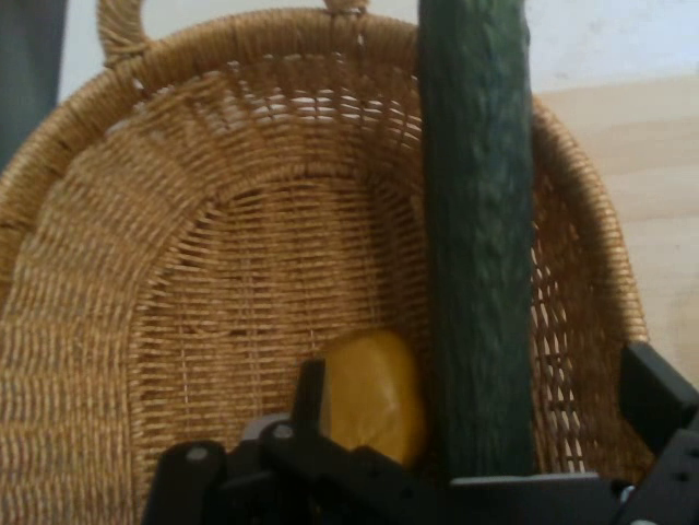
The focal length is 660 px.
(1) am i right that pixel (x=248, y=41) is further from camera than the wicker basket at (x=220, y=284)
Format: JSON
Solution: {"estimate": false}
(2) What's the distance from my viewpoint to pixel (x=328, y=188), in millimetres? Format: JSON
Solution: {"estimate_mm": 322}
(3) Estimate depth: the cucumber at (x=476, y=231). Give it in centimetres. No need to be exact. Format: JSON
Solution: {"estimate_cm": 22}
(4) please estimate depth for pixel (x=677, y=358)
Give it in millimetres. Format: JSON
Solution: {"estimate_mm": 292}
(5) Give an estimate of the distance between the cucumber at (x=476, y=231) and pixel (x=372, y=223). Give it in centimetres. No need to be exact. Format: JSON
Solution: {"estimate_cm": 10}
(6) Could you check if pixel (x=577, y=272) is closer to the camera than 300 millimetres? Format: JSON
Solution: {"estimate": true}
